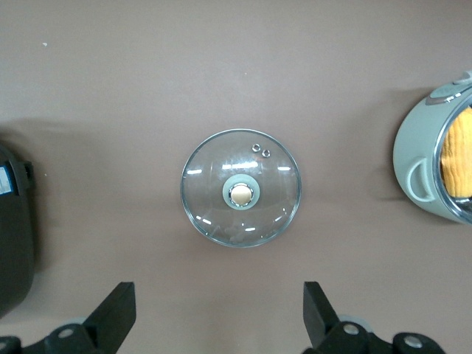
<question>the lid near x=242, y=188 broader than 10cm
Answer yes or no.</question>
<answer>Yes</answer>
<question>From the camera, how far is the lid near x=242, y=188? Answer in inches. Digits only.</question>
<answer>21.3</answer>
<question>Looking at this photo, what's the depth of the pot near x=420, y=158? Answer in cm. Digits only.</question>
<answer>44.8</answer>
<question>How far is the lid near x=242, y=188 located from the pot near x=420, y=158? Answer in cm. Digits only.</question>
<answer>30.0</answer>
